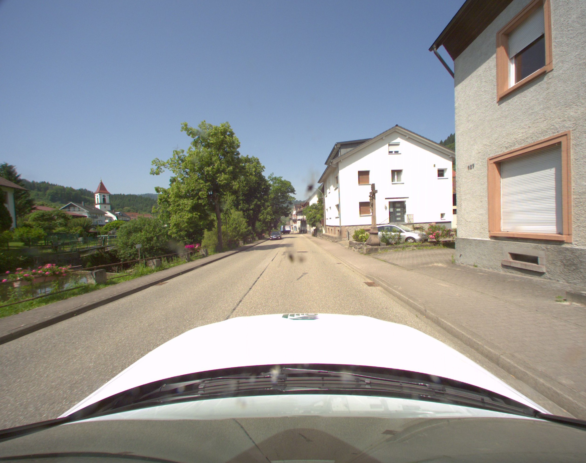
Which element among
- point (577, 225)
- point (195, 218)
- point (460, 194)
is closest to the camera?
point (577, 225)

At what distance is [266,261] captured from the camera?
11.2 m

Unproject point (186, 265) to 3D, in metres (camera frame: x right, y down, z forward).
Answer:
(-5.41, 1.69, 10.68)

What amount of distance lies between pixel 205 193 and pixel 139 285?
966 centimetres

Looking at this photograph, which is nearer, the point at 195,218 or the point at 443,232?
the point at 443,232

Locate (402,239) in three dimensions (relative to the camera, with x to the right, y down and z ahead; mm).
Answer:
(6917, 627, 14400)

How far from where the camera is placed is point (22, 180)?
5600 cm

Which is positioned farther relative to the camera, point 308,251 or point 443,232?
point 308,251

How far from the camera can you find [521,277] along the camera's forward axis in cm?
517

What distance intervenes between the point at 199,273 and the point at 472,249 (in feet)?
32.1

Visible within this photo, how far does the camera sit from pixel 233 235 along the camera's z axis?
27.4 metres

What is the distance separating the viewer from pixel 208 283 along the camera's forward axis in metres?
6.94

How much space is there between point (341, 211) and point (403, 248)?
9647mm

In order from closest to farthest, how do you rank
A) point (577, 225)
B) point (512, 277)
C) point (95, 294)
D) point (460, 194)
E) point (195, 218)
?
point (577, 225) → point (512, 277) → point (95, 294) → point (460, 194) → point (195, 218)

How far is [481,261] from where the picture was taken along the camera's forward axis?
6608 mm

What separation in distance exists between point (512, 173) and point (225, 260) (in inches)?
493

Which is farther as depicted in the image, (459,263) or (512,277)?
(459,263)

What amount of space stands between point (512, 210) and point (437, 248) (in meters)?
6.43

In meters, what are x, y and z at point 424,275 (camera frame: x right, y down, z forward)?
(3.55, 1.26, 6.09)

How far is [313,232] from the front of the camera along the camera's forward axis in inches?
1648

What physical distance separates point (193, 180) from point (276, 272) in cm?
1159

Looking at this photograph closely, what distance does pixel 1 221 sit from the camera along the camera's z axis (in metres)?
16.6

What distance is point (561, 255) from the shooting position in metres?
4.62
